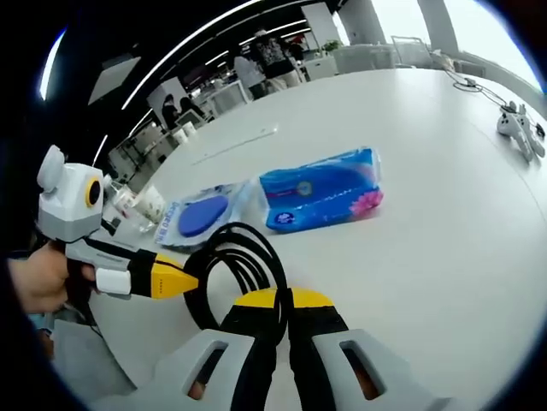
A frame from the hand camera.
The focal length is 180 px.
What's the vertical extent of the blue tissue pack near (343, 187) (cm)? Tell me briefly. It stands 4 cm high.
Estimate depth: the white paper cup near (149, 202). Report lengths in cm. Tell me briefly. I'd estimate 29 cm.
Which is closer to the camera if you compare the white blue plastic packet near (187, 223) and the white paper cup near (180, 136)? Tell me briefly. The white blue plastic packet is closest.
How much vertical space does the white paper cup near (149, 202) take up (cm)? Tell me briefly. Its top is 8 cm up.
